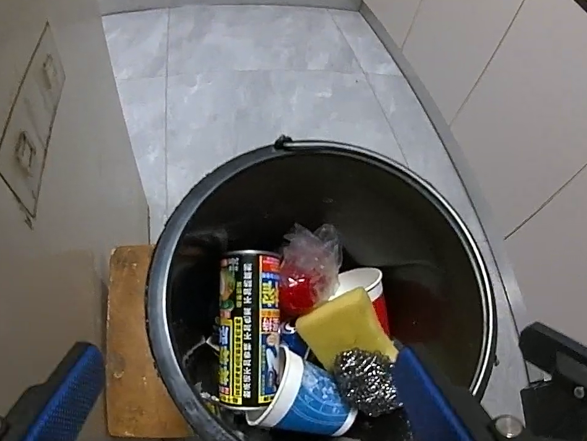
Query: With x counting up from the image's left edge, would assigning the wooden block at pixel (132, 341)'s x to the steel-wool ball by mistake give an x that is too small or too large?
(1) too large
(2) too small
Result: 2
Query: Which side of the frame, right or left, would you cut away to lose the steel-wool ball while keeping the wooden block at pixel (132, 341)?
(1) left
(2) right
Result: 2
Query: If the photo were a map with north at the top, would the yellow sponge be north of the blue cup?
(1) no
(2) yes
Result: 2
